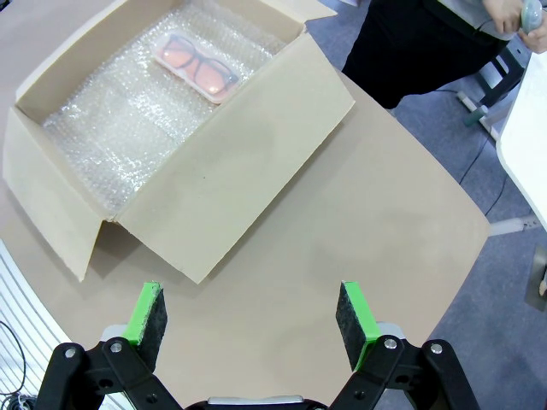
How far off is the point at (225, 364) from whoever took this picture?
Roughly 38.1 cm from the viewpoint.

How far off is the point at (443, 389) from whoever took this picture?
Roughly 6.9 cm from the viewpoint.

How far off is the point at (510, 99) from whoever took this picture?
Roughly 158.1 cm from the viewpoint.

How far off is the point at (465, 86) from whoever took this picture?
Roughly 160.6 cm from the viewpoint.

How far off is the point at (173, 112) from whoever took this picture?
Roughly 42.2 cm from the viewpoint.

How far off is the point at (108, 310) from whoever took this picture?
Roughly 37.5 cm from the viewpoint.

